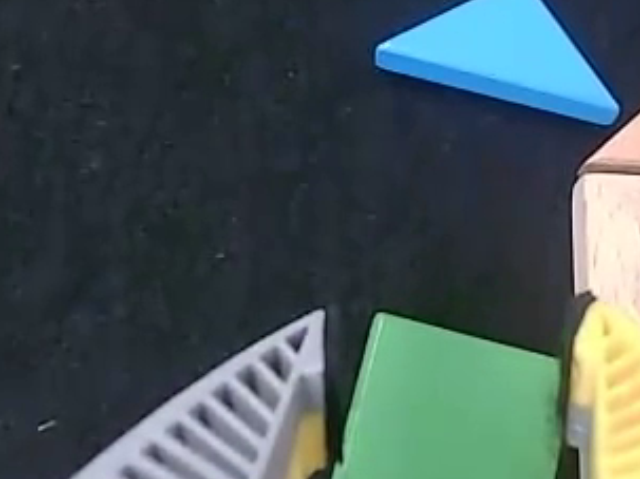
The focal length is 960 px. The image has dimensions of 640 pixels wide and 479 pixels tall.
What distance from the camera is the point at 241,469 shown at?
10.0cm

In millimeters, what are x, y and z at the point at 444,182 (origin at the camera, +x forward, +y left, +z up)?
(175, -23, 10)

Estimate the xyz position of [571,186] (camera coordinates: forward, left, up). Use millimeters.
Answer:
(175, -47, 10)

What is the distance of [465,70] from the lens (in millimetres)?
175

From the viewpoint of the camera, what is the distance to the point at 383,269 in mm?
171

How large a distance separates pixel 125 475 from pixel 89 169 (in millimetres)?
87

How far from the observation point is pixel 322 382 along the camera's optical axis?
0.117 metres

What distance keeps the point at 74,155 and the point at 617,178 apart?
0.321ft

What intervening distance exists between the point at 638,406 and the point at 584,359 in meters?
0.012

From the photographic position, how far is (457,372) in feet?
0.517

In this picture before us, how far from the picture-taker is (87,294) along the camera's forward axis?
17.0 cm

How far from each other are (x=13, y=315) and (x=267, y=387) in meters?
0.071

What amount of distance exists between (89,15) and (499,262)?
3.54 inches

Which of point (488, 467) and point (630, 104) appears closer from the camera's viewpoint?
point (488, 467)

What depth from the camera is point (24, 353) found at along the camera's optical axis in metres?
0.167

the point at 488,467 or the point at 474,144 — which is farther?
the point at 474,144

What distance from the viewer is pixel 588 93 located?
0.566 feet

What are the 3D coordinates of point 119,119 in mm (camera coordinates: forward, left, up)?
(178, 37, 22)

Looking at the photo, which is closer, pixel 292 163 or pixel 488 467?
pixel 488 467

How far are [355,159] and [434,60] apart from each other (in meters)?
0.023

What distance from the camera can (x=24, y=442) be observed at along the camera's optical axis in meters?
0.163
